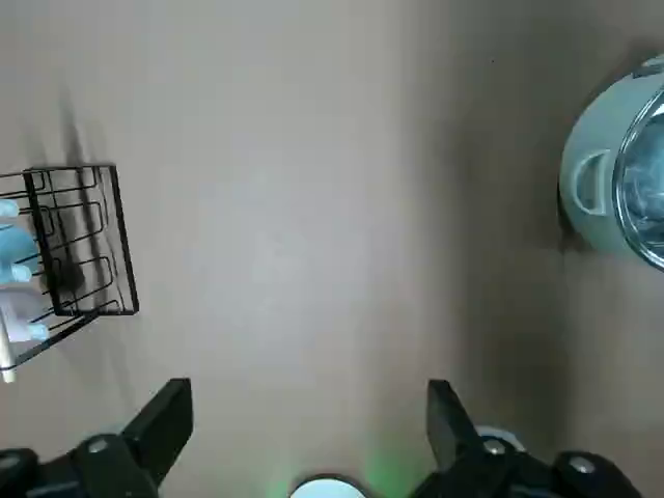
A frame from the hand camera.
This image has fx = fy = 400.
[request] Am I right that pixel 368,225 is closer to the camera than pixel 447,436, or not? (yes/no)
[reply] no
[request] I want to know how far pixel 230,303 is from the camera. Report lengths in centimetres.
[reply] ~62.1 centimeters
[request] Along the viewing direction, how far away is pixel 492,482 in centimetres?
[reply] ~8.2 centimeters
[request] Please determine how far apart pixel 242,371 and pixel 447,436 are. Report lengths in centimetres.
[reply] ~58.3 centimeters
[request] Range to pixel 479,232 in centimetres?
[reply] ~57.3 centimeters
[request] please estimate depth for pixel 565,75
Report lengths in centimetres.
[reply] ~51.7 centimeters
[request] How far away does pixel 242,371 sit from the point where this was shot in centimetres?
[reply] ~64.8 centimeters
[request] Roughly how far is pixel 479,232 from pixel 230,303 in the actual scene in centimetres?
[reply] ~38.5 centimeters
